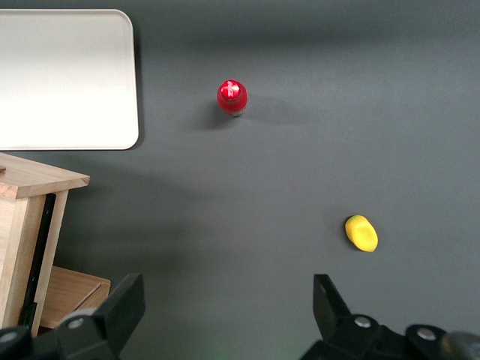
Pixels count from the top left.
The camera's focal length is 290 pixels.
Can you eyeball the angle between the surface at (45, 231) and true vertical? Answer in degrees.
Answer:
3°.
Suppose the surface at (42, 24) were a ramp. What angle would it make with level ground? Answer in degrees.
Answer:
0°.
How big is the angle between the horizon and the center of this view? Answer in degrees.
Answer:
82°.
